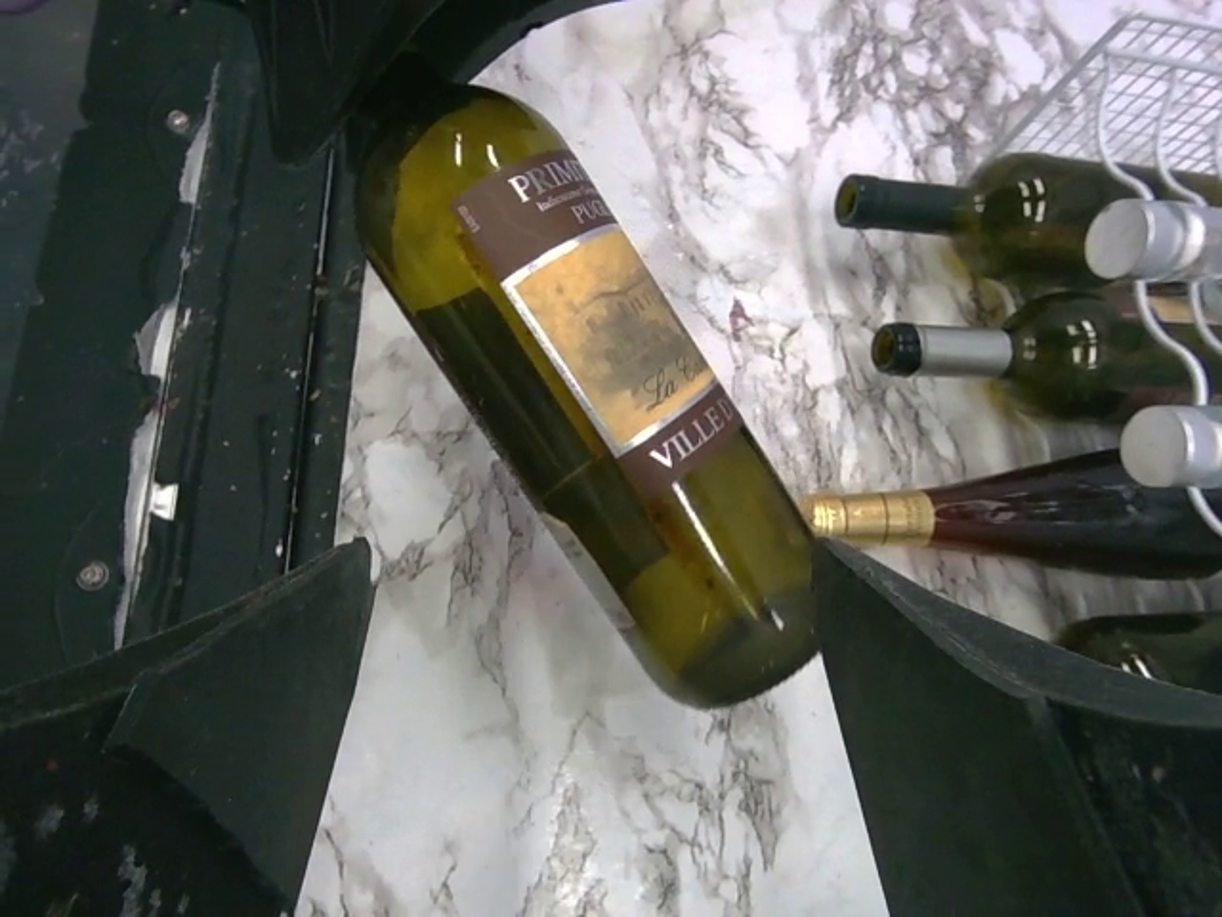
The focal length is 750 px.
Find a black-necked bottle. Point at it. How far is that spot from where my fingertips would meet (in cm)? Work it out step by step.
Where the fingertips would meet: pixel (587, 562), depth: about 14.9 cm
Black-necked bottle: pixel (499, 247), depth: about 20.9 cm
Forward = object depth - fingertip depth = 20.9 - 14.9 = 6.0 cm
Right of the fingertips: about -2.7 cm
Down from the fingertips: about -8.0 cm
Total distance = sqrt(forward^2 + right^2 + down^2) = sqrt(6.0^2 + (-2.7)^2 + (-8.0)^2) = 10.4 cm
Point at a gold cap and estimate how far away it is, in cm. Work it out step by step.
Position in the image: (898, 516)
Opposite edges: (872, 493), (872, 545)
Apparent size = 545 - 493 = 52 px
True size: about 2.6 cm
Distance from the camera = focal length * true size / apparent size = 750 * 2.6 / 52 = 37.5 cm
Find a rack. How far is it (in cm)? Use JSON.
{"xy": [1138, 104], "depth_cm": 57.1}
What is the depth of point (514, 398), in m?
0.220
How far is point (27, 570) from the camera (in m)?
0.315
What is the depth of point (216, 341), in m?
0.366
